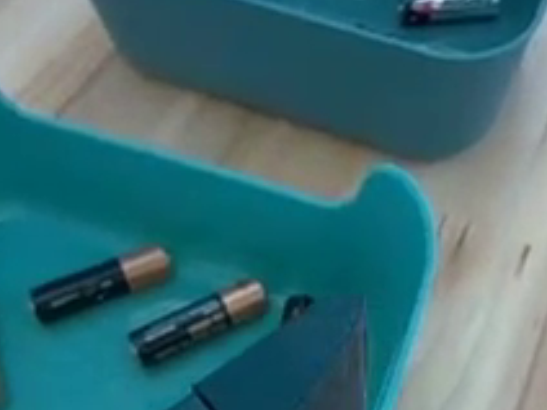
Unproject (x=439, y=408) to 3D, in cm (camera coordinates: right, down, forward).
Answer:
(6.0, 7.4, 29.8)

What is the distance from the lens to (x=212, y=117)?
38.5 cm

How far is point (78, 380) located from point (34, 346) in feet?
0.071

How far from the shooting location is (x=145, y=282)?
32.7 centimetres

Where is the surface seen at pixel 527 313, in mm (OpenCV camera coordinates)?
(100, 43, 318)

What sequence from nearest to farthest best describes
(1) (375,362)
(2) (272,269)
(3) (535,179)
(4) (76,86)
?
1. (1) (375,362)
2. (2) (272,269)
3. (3) (535,179)
4. (4) (76,86)

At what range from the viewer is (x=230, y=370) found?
0.083 meters

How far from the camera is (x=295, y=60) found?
0.332 m

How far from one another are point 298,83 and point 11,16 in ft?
0.532

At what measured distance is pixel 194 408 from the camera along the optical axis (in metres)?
0.075

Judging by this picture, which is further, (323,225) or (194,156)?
(194,156)

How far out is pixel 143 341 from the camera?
307mm

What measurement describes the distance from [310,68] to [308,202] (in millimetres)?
66

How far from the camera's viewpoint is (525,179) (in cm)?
35.5

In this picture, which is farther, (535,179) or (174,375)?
(535,179)

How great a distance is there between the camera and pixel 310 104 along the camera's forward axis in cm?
35.7

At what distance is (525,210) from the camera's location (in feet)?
1.135

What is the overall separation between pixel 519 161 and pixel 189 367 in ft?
0.545

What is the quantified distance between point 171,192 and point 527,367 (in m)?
0.147

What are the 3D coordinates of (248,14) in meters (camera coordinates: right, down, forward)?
(-0.008, -0.071, 0.319)

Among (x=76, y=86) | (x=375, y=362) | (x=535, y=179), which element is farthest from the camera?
(x=76, y=86)

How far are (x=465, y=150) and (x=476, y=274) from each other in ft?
0.212

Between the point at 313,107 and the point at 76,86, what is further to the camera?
the point at 76,86
